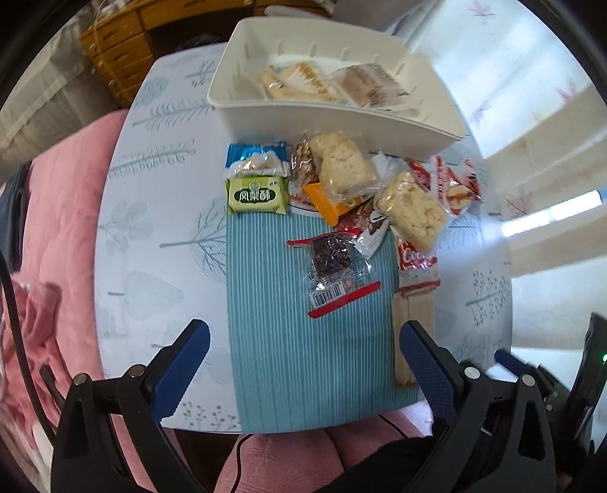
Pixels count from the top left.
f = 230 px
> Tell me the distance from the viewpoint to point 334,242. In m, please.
0.242 m
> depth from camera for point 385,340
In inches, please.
9.9 in
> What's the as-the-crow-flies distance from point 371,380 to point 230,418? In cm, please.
17.2 cm
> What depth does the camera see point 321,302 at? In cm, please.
24.6 cm
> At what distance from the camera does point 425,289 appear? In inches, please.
10.0 in
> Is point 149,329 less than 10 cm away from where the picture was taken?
no
